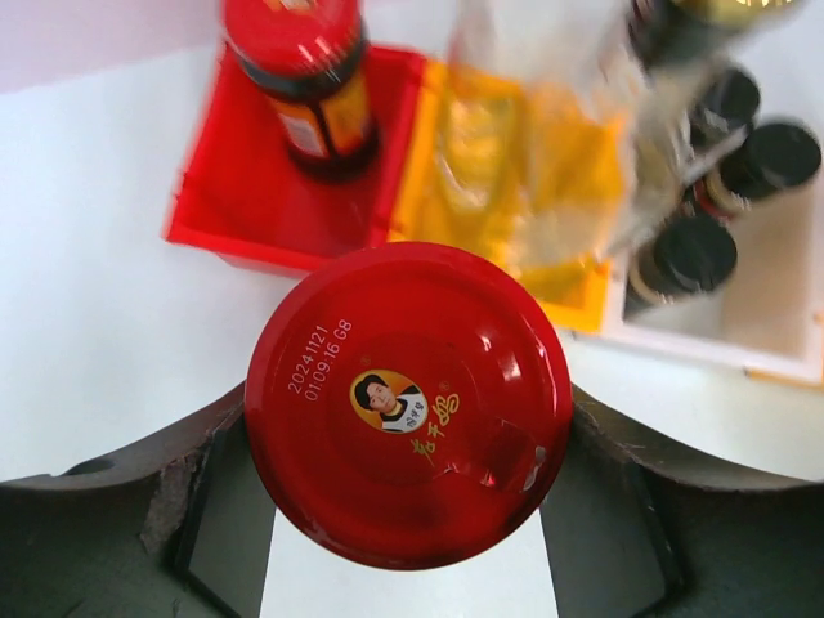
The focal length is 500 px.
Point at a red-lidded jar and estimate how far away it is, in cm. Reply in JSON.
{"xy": [410, 386], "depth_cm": 9.8}
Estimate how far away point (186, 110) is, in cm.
36.9
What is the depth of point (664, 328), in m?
0.34
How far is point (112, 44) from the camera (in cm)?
35.4
